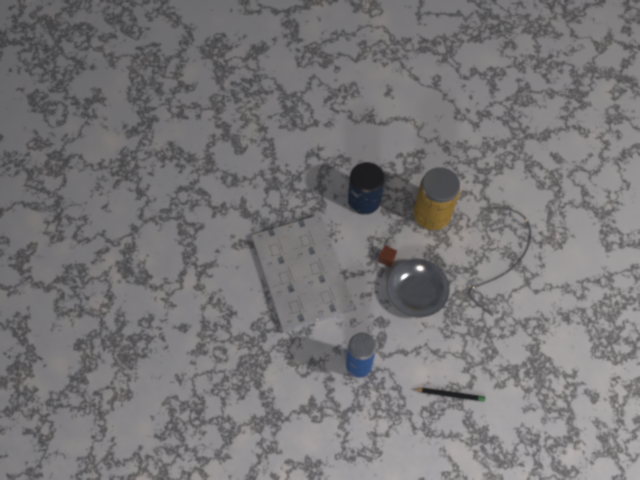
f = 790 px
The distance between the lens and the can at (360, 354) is 1.47 m.
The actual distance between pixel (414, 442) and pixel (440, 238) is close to 0.45 m.
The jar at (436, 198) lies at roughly 1.61 m from the camera.
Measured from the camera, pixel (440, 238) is 1.73 m away.
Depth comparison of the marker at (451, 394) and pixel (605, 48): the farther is pixel (605, 48).
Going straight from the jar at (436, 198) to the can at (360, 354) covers 0.37 m.
